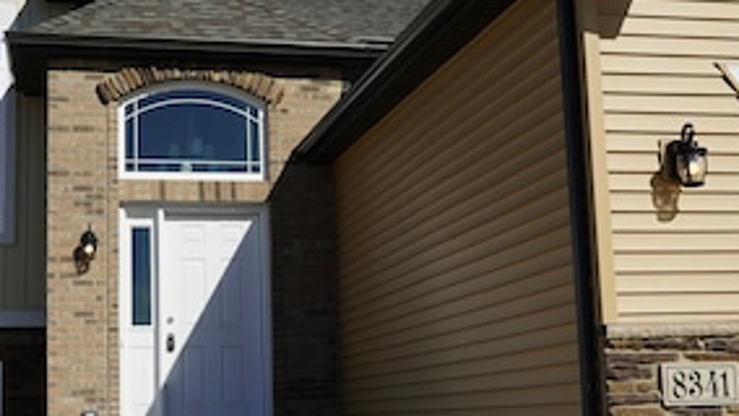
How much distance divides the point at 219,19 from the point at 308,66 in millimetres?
1104

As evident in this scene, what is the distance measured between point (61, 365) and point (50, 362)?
0.10 metres

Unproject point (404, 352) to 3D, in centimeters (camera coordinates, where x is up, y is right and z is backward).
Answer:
(-120, 29, -1009)

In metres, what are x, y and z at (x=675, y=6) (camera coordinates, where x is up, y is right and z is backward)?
(1.17, 1.76, -7.09)

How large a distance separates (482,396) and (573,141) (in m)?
2.27

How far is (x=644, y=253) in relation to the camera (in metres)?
6.74

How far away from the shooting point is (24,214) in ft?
39.9

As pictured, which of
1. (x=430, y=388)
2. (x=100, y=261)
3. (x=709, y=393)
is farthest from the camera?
(x=100, y=261)

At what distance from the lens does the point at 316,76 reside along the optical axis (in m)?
12.4

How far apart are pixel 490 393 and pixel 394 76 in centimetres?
260

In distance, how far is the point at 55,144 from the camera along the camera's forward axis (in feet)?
37.4

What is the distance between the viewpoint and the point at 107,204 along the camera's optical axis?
11.4 metres

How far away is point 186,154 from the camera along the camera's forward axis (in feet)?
39.1

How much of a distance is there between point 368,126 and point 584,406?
4.78m

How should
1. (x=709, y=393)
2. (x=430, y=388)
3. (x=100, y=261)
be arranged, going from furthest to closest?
(x=100, y=261)
(x=430, y=388)
(x=709, y=393)

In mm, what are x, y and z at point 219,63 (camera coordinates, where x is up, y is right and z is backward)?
(1455, -1509, -12079)

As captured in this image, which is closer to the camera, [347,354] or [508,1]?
[508,1]

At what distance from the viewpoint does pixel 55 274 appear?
11145mm

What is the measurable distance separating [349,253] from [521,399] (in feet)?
14.0

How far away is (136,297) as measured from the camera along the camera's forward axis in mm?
11487

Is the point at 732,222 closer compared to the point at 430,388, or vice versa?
the point at 732,222

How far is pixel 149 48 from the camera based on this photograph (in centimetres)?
1172

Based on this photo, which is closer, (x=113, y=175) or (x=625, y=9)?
(x=625, y=9)
